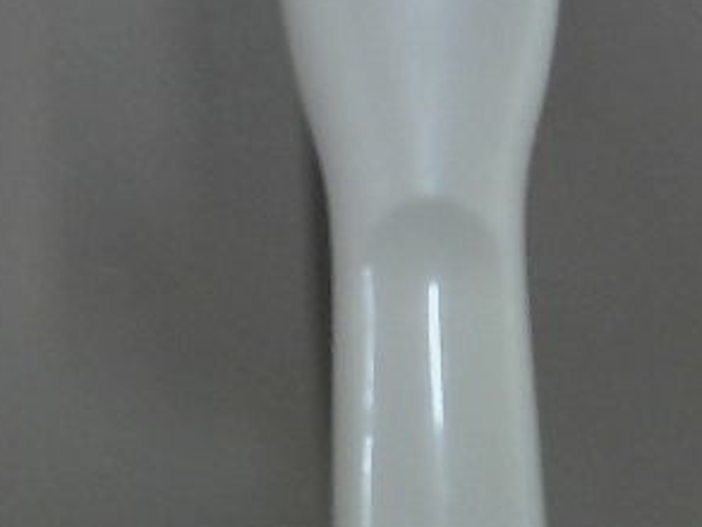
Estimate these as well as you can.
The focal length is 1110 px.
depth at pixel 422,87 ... 17 cm.
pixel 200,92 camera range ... 25 cm.
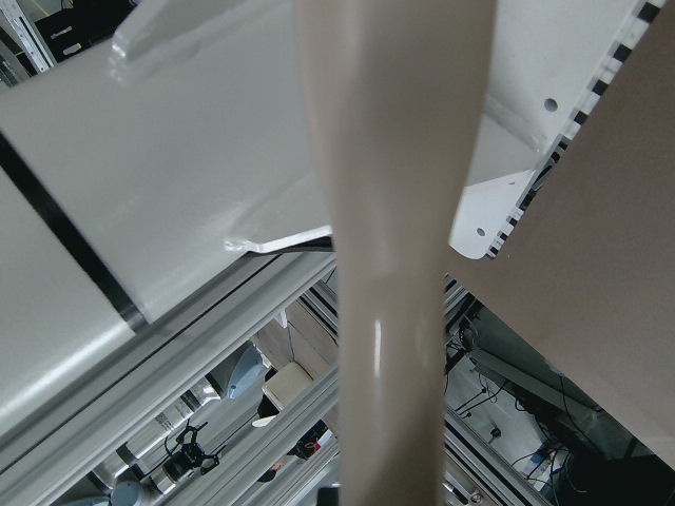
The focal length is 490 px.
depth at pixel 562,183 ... 28 cm.
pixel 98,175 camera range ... 18 cm.
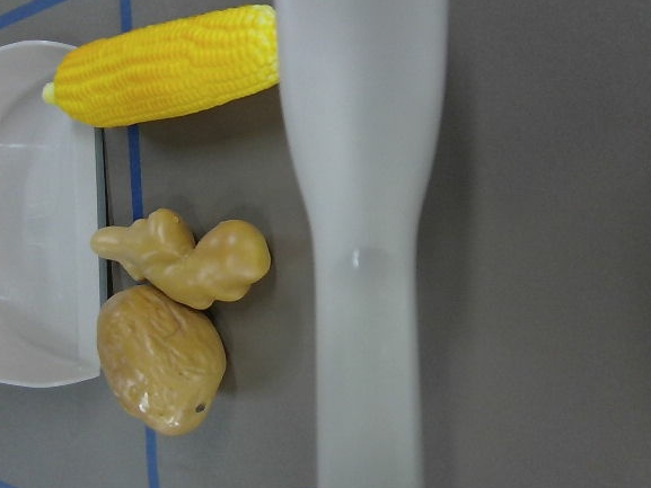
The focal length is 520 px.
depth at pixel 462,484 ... 25 cm.
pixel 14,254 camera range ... 42 cm.
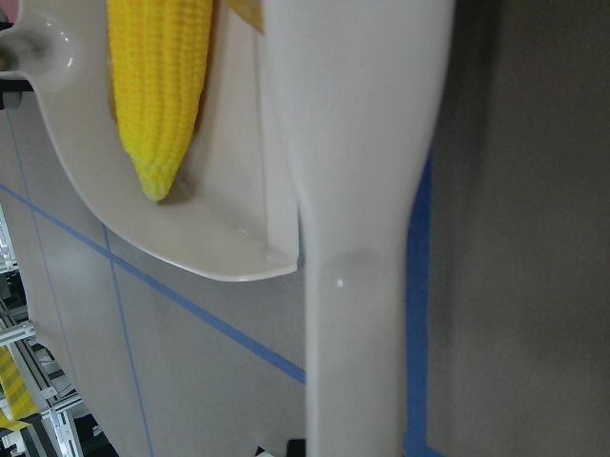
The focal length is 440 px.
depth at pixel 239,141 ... 23 cm.
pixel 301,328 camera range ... 24 cm.
